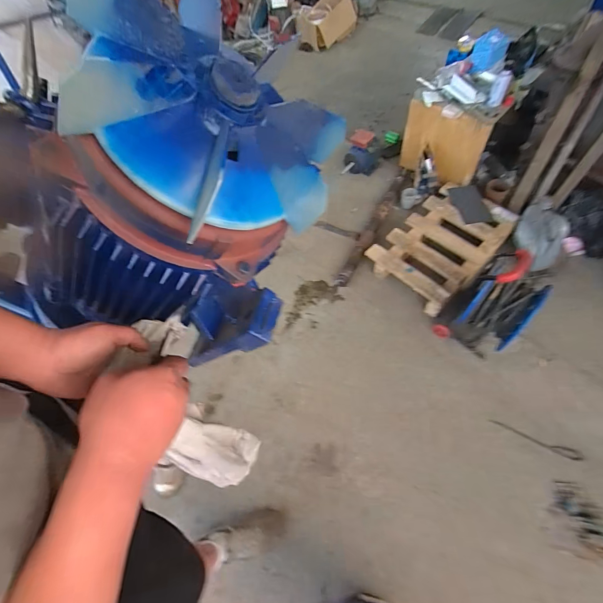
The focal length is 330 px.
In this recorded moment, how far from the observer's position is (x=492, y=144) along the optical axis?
1.811m

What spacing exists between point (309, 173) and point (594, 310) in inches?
65.27

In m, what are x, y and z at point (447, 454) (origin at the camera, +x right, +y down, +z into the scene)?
(0.497, 0.519, 1.114)

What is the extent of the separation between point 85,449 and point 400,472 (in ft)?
3.486

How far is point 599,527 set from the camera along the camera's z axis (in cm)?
98.1

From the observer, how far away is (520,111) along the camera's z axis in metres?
1.686

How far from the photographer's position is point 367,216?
167.7 cm

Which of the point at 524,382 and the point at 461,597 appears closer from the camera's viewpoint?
the point at 461,597

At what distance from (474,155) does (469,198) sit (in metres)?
0.201

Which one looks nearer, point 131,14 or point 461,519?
point 131,14

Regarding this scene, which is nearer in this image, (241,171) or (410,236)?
(241,171)

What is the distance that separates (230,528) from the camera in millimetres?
966

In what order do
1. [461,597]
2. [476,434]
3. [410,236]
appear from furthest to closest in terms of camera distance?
1. [410,236]
2. [476,434]
3. [461,597]

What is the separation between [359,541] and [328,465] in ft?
0.748

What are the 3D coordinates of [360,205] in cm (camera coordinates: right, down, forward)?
(30.6, -50.4, 171.7)

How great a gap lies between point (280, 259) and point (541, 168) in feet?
4.348

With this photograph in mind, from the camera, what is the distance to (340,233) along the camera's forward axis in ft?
5.438

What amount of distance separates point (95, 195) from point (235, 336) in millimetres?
207

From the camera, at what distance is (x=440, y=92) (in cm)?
159.2

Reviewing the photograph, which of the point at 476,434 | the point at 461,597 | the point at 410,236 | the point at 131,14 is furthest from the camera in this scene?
the point at 410,236

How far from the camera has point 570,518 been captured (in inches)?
39.84

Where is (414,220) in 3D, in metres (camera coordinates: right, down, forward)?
(0.538, -0.382, 1.557)

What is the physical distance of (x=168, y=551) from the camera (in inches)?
22.22
